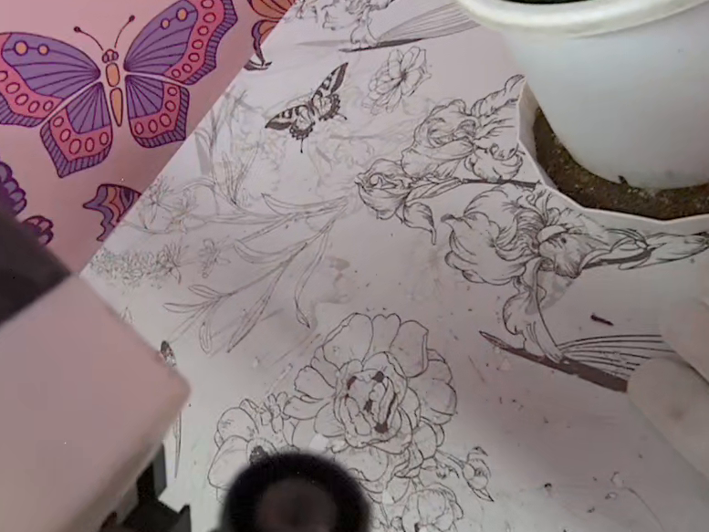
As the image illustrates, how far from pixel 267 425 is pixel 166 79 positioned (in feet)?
1.362

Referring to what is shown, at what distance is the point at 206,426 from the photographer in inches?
17.07

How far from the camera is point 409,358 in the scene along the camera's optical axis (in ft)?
1.238

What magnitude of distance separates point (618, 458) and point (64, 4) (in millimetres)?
578

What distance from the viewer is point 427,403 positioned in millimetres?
359

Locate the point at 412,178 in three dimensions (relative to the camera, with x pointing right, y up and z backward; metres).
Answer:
(0.039, 0.059, -0.439)

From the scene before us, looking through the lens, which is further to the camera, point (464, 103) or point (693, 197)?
point (464, 103)

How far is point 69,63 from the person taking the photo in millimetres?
589

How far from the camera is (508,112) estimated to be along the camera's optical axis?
422 mm

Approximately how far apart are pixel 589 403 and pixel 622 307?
5.0 cm

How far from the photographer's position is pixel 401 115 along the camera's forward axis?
47.3cm

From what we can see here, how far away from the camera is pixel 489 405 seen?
1.125 ft

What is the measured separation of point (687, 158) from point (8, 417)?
32.7cm

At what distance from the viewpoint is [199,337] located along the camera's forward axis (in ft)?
1.572

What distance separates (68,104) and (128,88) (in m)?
0.065

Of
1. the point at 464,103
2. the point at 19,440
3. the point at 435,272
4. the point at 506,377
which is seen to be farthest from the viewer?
the point at 464,103

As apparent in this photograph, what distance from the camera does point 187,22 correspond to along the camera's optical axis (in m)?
0.644

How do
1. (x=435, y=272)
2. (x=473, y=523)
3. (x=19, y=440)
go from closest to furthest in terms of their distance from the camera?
(x=19, y=440), (x=473, y=523), (x=435, y=272)

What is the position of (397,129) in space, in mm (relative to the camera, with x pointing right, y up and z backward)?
(30, 98, -470)

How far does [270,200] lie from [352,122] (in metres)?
0.090

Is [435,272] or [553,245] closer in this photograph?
[553,245]

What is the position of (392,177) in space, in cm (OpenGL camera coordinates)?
(2.5, 6.1, -45.1)

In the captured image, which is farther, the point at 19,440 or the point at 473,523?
the point at 473,523
